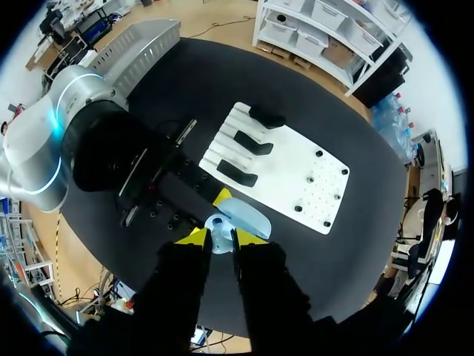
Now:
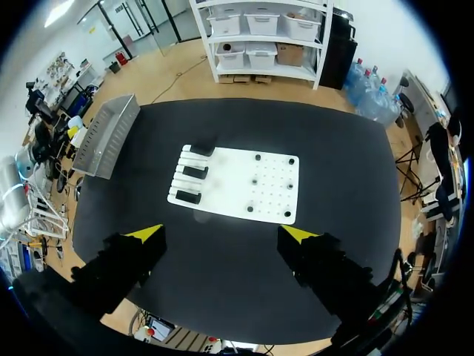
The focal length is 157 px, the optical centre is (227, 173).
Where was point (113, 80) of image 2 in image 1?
[141, 13]
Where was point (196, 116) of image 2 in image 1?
[257, 74]
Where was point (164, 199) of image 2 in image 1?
[197, 163]
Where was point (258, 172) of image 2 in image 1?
[315, 170]
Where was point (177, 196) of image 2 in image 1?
[219, 168]
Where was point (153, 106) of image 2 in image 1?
[198, 42]
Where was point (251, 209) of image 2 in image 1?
[300, 209]
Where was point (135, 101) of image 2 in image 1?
[177, 29]
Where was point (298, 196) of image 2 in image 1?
[338, 209]
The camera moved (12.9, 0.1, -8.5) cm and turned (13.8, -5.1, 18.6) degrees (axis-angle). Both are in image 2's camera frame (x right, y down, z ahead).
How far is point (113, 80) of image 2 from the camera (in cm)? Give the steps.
Match in image 1: (141, 13)
Lens distortion: too large to triangulate
Depth by eye ≈ 241.4 cm
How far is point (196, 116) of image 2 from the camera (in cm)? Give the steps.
Match in image 1: (257, 74)
Lens distortion: too large to triangulate
Depth by eye ≈ 44.9 cm
